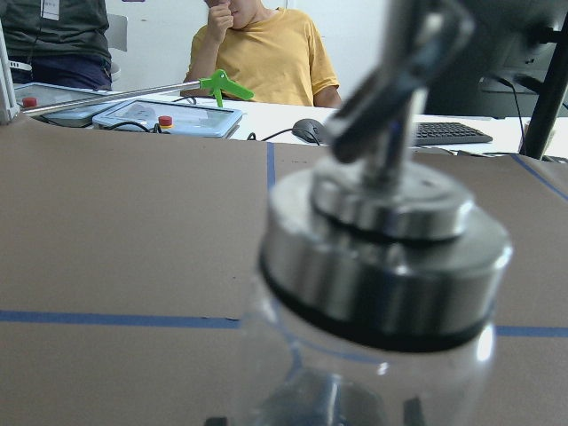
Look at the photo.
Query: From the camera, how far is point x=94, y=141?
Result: 572 millimeters.
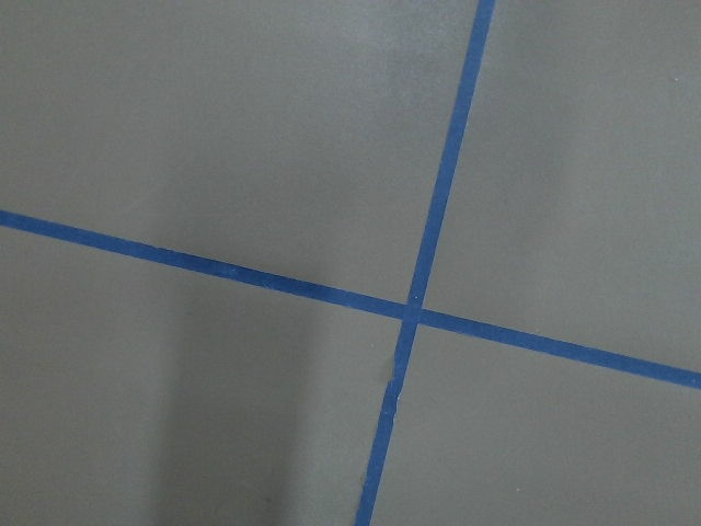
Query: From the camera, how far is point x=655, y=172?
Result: 319 millimeters.
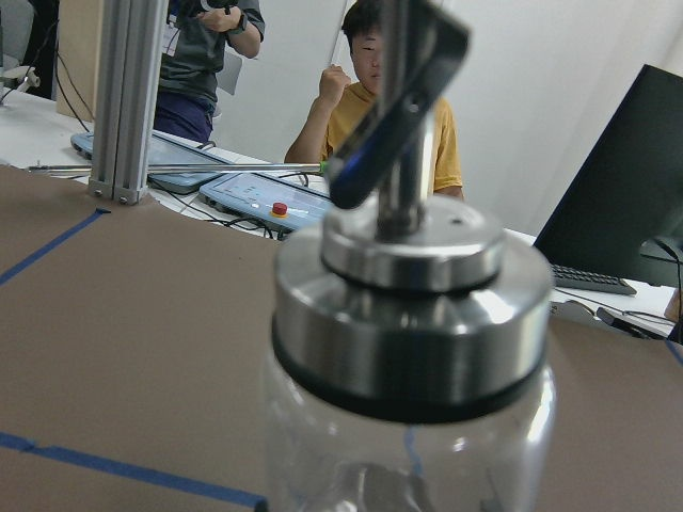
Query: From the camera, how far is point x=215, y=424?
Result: 374 millimeters.
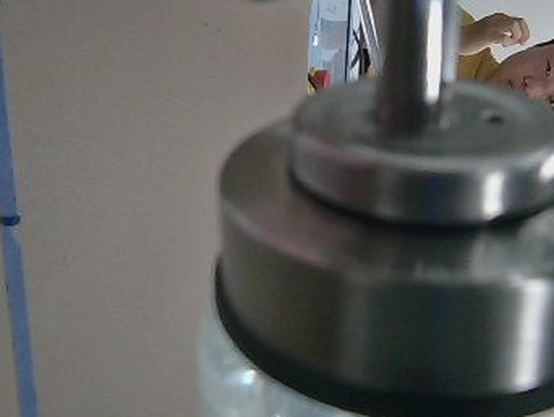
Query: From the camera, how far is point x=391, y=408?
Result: 240 millimeters.
